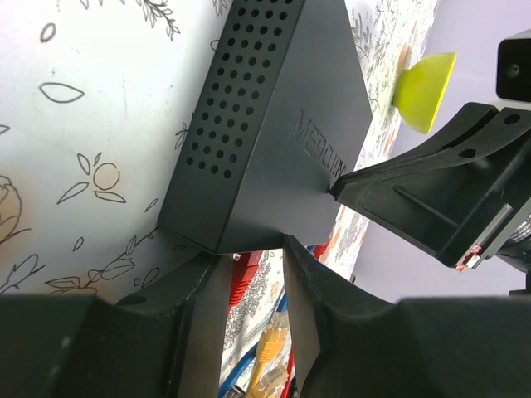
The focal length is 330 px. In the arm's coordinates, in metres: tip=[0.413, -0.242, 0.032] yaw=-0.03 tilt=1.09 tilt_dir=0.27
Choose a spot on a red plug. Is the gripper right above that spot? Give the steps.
Red plug: pixel (246, 265)
Where the gripper would land: (230, 231)
Error right in the image: about -0.009 m (measured in the arm's xy plane; from this camera angle, the point appears right of the landing spot)
Error up in the image: about -0.008 m
Image right, in the arm's axes = (cos(yaw), sin(yaw)) = (cos(-0.03), sin(-0.03)) = (1.000, -0.030)
Image up, in the arm's axes = (-sin(yaw), cos(yaw)) = (0.030, 1.000)
Move = error right * image right + error up * image up = -0.009 * (1.000, -0.030) + (-0.008) * (0.030, 1.000) = (-0.009, -0.008) m
Target = tip + move = (0.413, -0.242) + (-0.009, -0.008) = (0.404, -0.250) m
Length of the move = sqrt((-0.009)^2 + (-0.008)^2) = 0.012 m
Lined up (within 0.02 m)? 0.012 < 0.02, so yes
